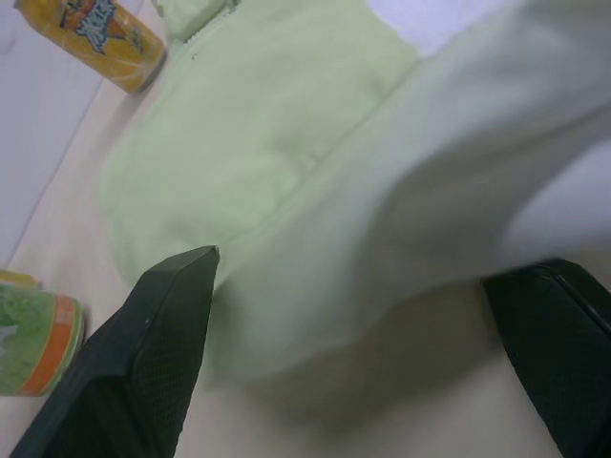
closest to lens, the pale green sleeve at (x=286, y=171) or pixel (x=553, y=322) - Pixel (x=553, y=322)
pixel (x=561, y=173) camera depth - 6.4 cm
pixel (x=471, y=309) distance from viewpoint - 9.0 cm
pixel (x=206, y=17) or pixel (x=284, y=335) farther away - Pixel (x=206, y=17)
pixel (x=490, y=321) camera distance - 8.8 cm
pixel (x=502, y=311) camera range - 7.8 cm
